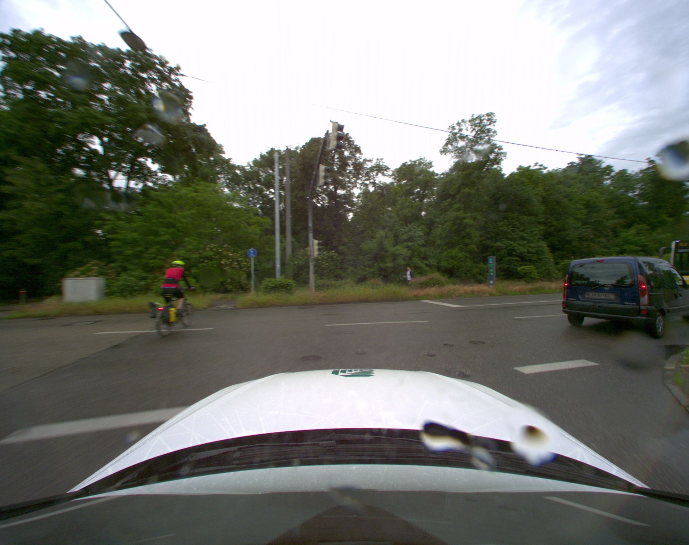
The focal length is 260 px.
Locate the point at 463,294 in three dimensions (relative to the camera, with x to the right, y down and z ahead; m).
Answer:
(6.63, 1.33, 14.97)

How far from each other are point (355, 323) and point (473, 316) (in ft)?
13.0

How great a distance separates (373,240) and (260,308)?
43.8ft

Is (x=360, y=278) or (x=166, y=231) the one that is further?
(x=360, y=278)

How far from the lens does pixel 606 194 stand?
35838 millimetres

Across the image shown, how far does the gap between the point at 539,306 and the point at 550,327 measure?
4.28 m

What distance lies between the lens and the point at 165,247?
16.8 m

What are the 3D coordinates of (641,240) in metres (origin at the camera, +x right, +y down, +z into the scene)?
(32.02, -3.25, 28.24)

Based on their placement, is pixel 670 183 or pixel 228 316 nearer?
pixel 228 316

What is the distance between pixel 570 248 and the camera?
26904 millimetres

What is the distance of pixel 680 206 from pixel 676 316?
156 feet

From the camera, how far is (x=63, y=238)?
16.0 metres

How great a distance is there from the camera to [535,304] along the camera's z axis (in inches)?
424

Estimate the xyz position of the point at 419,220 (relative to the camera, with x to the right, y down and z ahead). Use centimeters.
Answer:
(813, -572, 2968)

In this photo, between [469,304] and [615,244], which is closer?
[469,304]

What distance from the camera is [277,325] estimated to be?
285 inches

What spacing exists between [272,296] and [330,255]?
969 centimetres

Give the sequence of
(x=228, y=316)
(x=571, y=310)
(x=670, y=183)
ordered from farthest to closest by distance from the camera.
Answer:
(x=670, y=183) > (x=228, y=316) > (x=571, y=310)

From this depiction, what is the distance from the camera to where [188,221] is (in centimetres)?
1923

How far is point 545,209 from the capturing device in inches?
1059

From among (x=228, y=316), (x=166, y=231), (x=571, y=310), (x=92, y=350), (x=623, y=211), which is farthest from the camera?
(x=623, y=211)

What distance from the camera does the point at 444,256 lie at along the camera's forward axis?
2205 cm

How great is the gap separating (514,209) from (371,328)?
1072 inches
